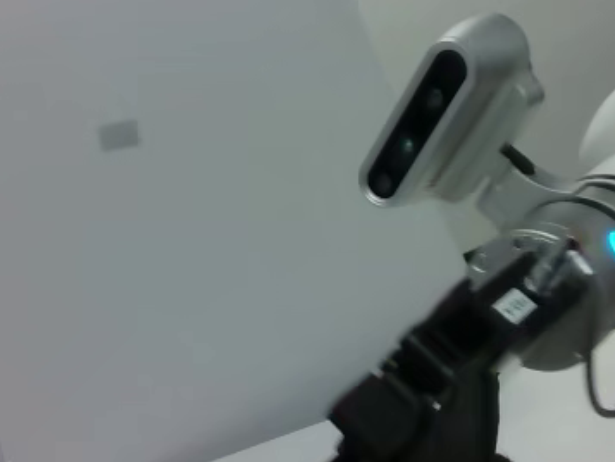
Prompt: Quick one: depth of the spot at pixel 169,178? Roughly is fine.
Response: Maybe 78 cm.

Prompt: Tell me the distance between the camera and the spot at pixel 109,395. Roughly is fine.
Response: Somewhere near 83 cm.

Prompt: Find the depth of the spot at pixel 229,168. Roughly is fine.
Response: The camera is 78 cm from the spot at pixel 229,168.

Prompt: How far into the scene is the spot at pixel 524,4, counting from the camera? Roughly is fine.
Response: It's 177 cm away.

